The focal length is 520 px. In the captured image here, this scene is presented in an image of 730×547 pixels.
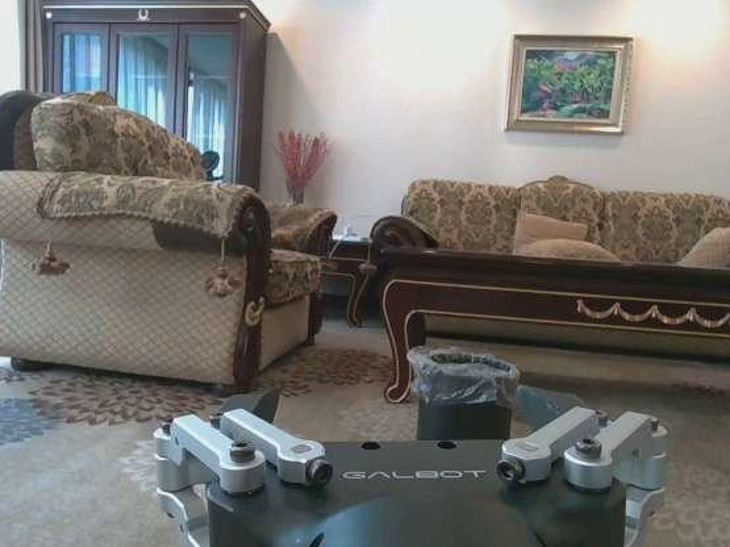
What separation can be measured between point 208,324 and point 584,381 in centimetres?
151.6

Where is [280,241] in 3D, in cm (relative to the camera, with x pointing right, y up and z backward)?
(-37.7, 14.4, -232.6)

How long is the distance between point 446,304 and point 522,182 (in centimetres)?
230.4

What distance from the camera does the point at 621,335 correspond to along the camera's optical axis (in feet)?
8.750

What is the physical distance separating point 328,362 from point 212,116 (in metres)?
2.254

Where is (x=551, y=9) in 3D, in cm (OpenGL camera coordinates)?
(129.8, 183.6, -357.9)

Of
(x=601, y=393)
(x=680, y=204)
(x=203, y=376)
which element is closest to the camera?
(x=203, y=376)

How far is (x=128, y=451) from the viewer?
4.006 feet

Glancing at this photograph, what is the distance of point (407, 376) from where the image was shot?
5.558 feet

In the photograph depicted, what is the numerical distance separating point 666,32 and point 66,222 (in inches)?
149.53

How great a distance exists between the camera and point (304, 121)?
3.902 metres

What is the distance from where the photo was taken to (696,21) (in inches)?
134.90

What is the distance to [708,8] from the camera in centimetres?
341.1

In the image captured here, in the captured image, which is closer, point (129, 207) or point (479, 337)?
point (129, 207)

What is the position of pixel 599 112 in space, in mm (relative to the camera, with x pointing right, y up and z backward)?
(1617, 1114, -3553)

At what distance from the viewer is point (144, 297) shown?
1.667m

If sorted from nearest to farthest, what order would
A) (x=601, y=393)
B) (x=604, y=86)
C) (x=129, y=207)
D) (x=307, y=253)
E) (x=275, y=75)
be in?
(x=129, y=207) < (x=601, y=393) < (x=307, y=253) < (x=604, y=86) < (x=275, y=75)

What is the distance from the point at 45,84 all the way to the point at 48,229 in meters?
2.898

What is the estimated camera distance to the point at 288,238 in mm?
2324

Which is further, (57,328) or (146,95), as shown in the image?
(146,95)

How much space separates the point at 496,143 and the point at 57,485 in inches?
132.09

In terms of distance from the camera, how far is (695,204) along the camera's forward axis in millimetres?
3194

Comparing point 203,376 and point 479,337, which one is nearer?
point 203,376
